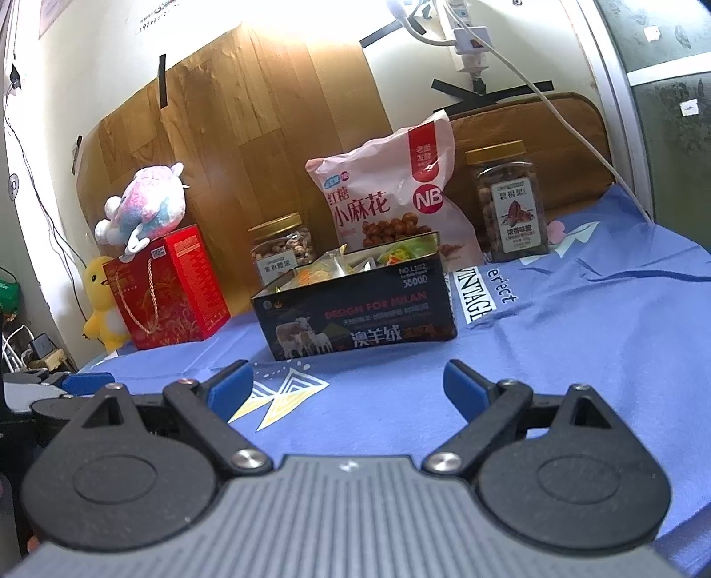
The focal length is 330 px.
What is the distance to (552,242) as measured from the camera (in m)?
0.428

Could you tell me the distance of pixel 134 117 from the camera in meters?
0.557

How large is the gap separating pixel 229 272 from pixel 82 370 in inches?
17.00

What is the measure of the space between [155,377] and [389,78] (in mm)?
611

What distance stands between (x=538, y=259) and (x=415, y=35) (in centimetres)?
36.3

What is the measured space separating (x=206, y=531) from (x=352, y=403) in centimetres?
23.8

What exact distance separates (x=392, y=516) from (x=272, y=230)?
49.4 cm

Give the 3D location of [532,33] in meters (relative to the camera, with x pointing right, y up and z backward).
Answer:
(0.335, 0.452, -0.393)

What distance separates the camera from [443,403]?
22.6 centimetres

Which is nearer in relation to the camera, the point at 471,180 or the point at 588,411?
the point at 588,411

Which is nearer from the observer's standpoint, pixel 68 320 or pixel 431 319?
pixel 431 319

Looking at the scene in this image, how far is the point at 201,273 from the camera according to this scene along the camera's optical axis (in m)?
0.574

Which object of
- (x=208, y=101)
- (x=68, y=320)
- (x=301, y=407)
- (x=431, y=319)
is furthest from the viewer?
(x=68, y=320)

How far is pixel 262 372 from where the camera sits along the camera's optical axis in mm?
364

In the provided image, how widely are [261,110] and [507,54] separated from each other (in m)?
0.450

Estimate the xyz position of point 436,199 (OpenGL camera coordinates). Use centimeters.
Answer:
(12.6, 11.8, -44.1)

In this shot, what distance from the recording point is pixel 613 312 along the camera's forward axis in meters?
0.226

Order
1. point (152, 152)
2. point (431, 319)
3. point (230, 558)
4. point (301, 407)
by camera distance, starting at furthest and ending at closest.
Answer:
point (152, 152) > point (431, 319) > point (301, 407) > point (230, 558)

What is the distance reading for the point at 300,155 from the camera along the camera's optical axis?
1.782ft

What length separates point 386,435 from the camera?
0.711 feet

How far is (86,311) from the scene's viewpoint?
0.747 m

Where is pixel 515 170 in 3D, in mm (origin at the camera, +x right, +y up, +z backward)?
(230, 155, -391)

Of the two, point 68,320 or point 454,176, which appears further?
point 68,320
